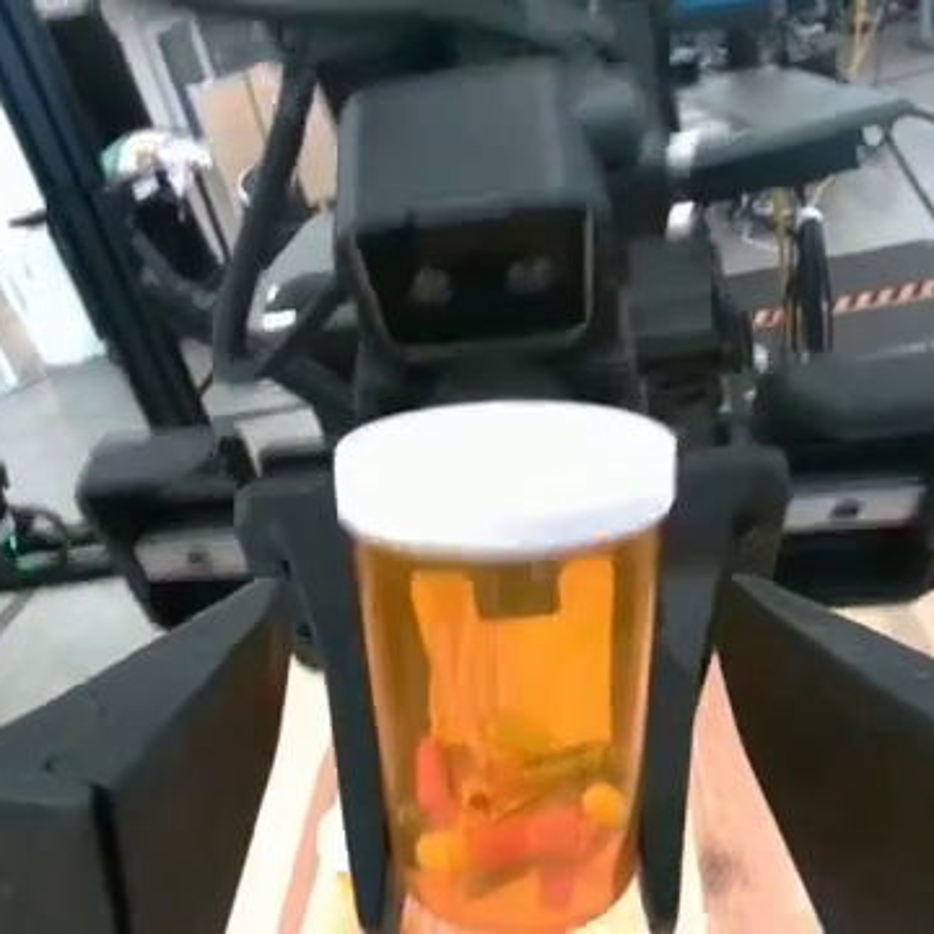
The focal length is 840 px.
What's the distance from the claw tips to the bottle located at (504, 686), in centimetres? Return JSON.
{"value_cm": 0.9}
